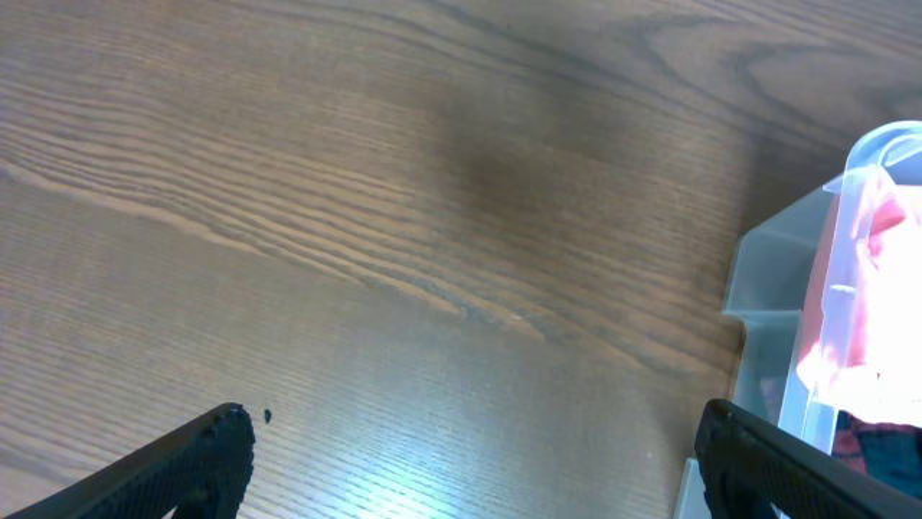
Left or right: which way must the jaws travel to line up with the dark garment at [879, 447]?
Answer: From what I can see, right.
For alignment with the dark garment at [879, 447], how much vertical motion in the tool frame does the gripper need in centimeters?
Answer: It's 12.7 cm down.
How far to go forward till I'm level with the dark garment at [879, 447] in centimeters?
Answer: 10.9 cm forward.
